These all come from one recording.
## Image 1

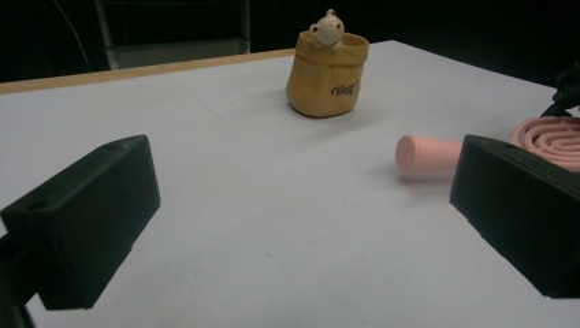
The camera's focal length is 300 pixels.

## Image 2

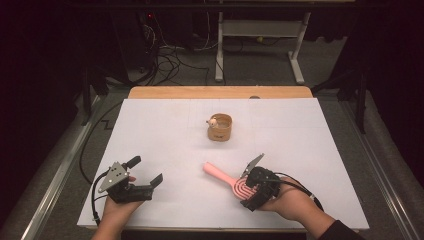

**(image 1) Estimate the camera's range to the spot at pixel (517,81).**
about 51.7 cm

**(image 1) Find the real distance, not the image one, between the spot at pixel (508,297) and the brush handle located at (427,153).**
about 10.6 cm

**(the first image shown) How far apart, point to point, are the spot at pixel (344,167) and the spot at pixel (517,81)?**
about 46.1 cm

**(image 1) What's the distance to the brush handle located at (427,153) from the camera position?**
about 23.0 cm

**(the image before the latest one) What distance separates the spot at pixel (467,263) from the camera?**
about 18.6 cm

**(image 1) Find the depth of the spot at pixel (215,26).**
about 169.6 cm

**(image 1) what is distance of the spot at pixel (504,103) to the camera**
about 42.6 cm

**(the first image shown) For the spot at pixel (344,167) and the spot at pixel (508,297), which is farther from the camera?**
the spot at pixel (344,167)

